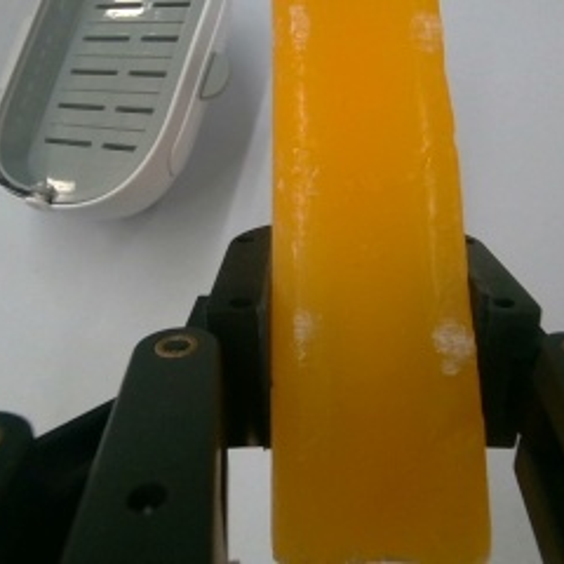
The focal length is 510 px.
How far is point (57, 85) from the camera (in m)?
0.217
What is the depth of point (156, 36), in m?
0.208
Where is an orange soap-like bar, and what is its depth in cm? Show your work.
Position in the image: (377, 417)
Edge pixels: (272, 283), (465, 280)
Apparent span = √((465 - 272)² + (283 - 280)²) = 193 px
Physical span ≈ 3.3 cm
Depth = focal length · physical span / apparent span = 510 · 3.3 / 193 = 8.7 cm
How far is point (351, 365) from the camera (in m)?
0.083
